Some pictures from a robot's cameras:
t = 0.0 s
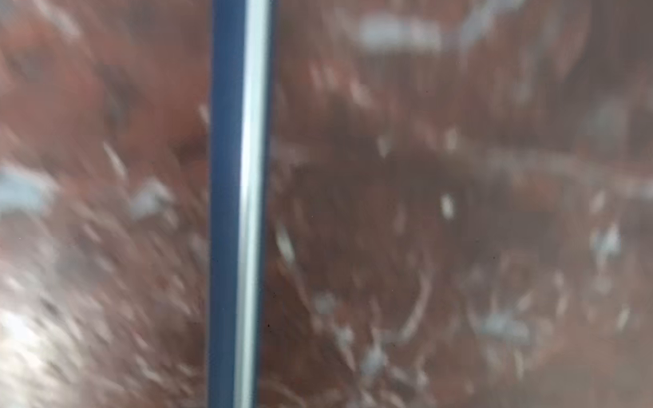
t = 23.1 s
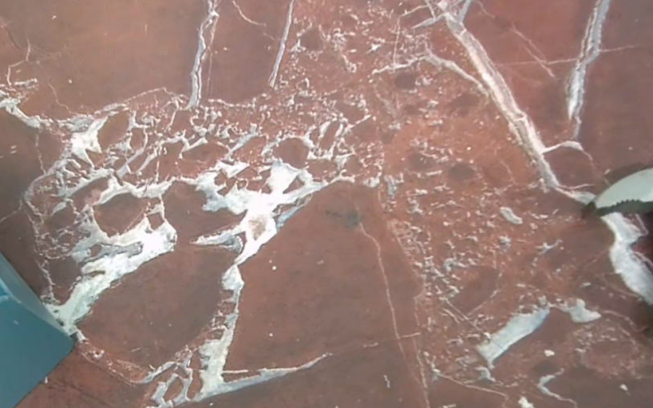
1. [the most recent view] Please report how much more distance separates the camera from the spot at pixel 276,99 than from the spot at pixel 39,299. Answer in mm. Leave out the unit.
53
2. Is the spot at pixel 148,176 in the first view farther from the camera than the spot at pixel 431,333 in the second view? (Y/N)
N
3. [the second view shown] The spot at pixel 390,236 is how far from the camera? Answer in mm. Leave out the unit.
253
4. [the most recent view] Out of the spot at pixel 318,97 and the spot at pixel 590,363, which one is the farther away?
spot at pixel 318,97
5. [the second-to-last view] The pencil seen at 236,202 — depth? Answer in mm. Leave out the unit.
76
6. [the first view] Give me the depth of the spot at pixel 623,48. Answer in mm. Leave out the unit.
84
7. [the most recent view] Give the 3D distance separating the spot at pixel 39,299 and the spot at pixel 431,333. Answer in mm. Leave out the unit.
177
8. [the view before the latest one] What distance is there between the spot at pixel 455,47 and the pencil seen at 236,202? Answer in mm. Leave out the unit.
34
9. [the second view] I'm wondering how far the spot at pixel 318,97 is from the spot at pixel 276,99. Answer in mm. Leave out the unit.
21
